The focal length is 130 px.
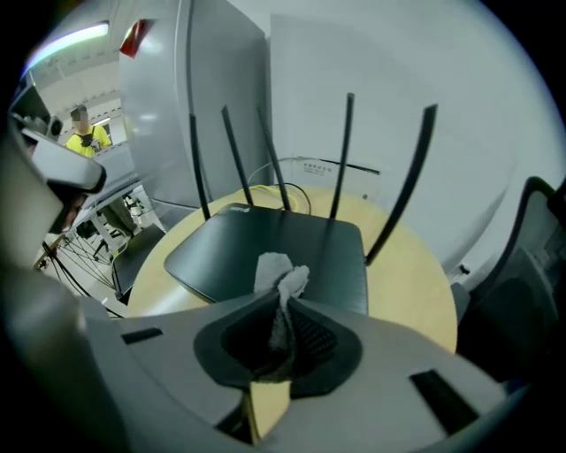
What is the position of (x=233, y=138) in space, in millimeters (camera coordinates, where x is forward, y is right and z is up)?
(201, -84, 149)

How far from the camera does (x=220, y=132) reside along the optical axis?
377 millimetres

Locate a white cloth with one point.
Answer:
[275,272]

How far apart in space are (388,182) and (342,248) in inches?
14.45

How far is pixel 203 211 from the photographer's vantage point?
22.4cm

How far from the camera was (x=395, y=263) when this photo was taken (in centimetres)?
18.8

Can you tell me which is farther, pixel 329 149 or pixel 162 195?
pixel 162 195

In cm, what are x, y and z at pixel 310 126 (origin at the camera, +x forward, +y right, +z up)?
(38.9, 9.7, 33.4)

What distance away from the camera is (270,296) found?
0.315 feet

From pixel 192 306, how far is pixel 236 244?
0.351ft

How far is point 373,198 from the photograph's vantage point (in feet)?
1.24

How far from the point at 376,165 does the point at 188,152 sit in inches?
21.89

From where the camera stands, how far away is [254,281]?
130mm

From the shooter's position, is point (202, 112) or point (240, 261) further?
point (202, 112)

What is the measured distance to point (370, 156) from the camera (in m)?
0.35

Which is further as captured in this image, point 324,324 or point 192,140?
point 192,140

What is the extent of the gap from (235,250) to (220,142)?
0.42 m

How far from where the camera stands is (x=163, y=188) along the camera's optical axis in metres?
0.42
